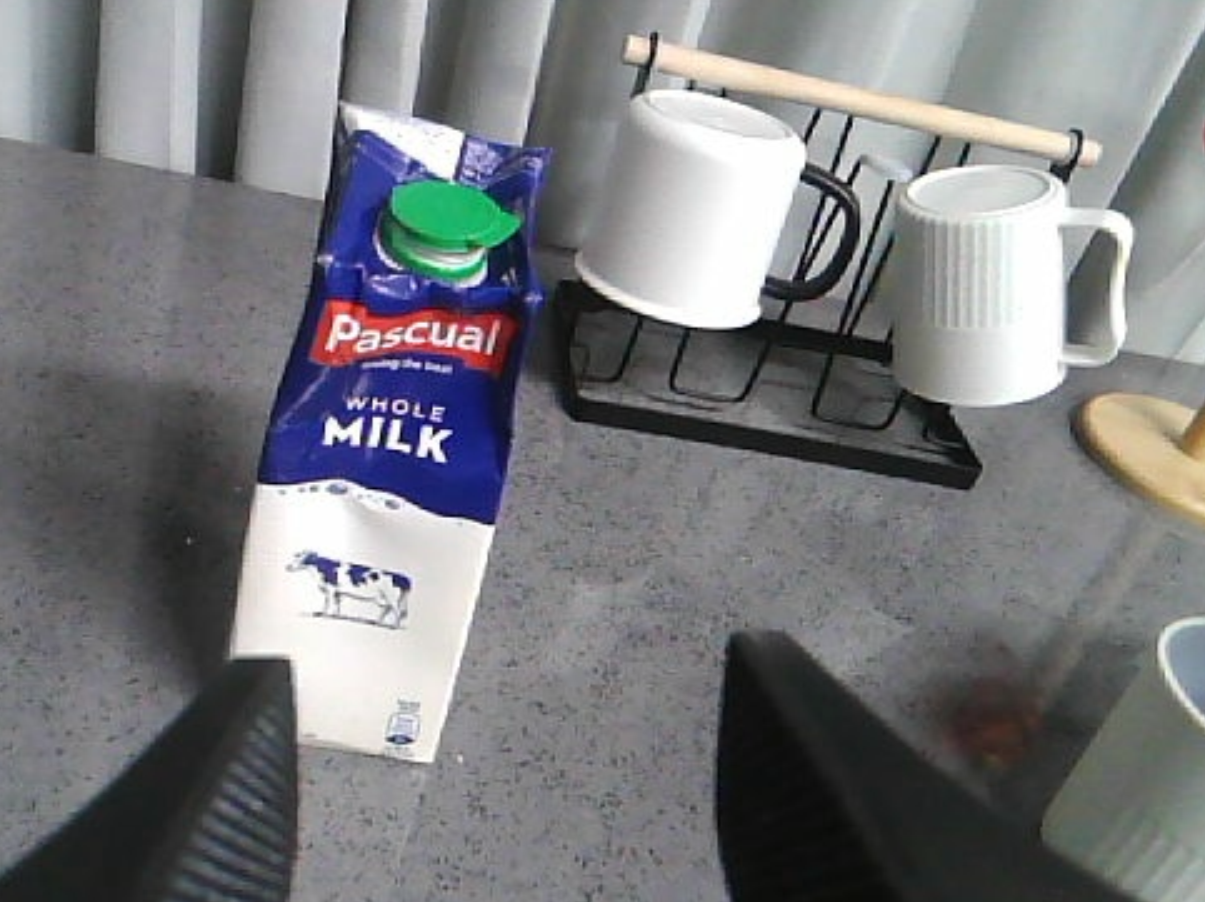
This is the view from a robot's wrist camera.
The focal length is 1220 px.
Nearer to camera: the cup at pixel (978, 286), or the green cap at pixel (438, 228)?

Pretty sure it's the green cap.

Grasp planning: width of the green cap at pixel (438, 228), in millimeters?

Close to 29 mm.

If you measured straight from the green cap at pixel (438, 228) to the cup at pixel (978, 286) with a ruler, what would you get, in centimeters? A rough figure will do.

Roughly 34 cm.

